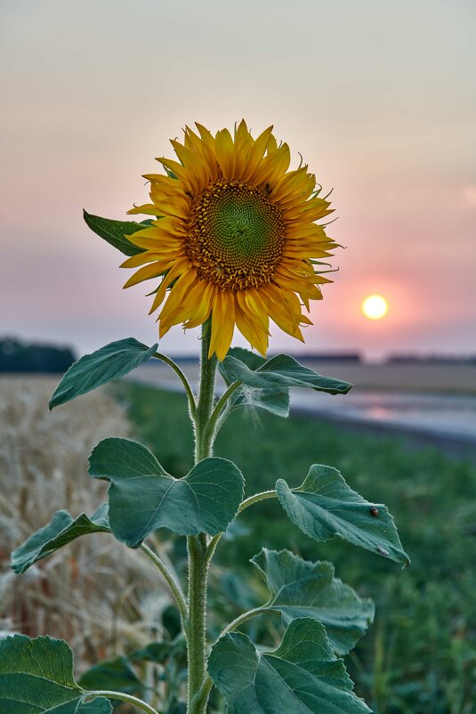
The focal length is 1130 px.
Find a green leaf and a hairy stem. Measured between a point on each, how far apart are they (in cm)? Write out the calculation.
Green leaf: at (164, 492), depth: about 89.4 cm
Hairy stem: at (200, 541), depth: about 97.9 cm
Gap across the image: about 5.9 cm
Depth gap = 97.9 - 89.4 = 8.5 cm
Straight-line distance = sqrt(gap across the image^2 + depth gap^2) = sqrt(5.9^2 + 8.5^2) = 10.3 cm
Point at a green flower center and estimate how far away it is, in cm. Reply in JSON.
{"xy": [236, 236], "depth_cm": 100.3}
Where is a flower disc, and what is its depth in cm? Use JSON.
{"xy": [233, 237], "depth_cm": 100.3}
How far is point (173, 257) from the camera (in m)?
0.972
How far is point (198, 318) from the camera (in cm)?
97.9
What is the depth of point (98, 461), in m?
0.895
